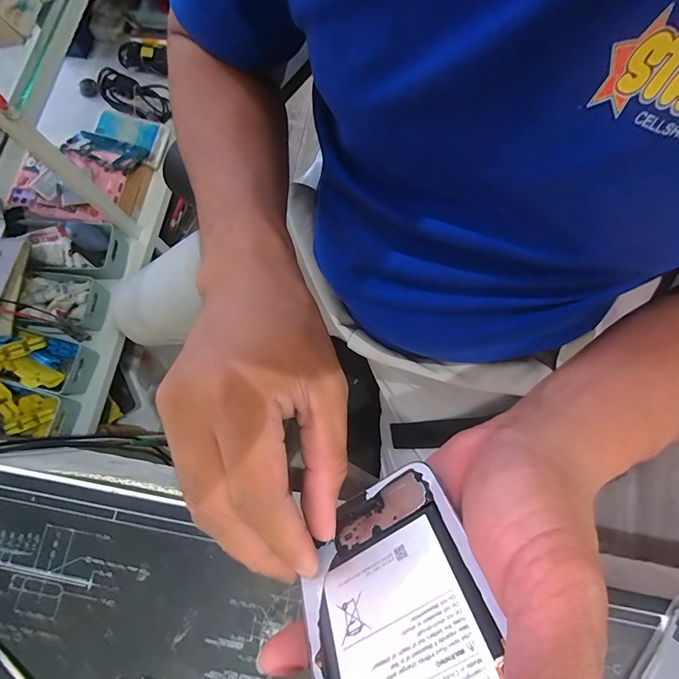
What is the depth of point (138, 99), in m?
0.92
